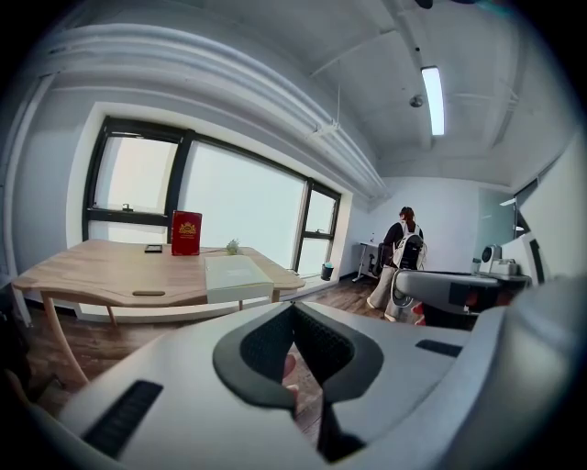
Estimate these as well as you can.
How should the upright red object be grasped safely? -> Gently by its sides, without tipping it.
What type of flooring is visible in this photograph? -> Dark, wood-look flooring.
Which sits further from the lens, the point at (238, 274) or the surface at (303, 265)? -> the surface at (303, 265)
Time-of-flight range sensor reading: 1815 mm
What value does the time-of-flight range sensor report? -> 1815 mm.
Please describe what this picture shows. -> The picture is a wide-angle view past a gripper into a room with large windows, a wooden table holding a few items, and a person wearing a backpack in the background.
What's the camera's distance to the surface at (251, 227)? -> 1.68 metres
